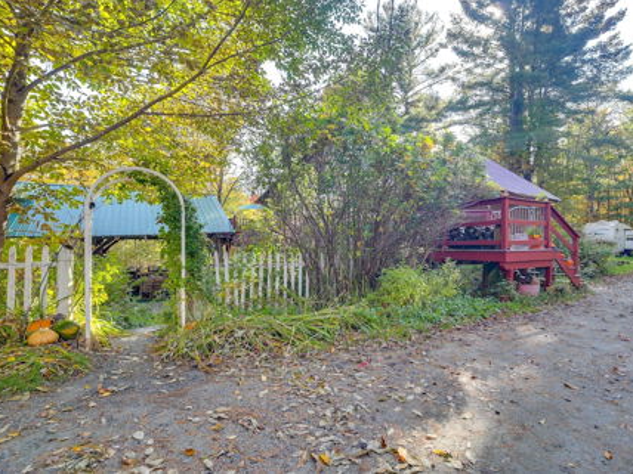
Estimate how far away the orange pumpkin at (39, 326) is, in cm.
360.3
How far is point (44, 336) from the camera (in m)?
3.495
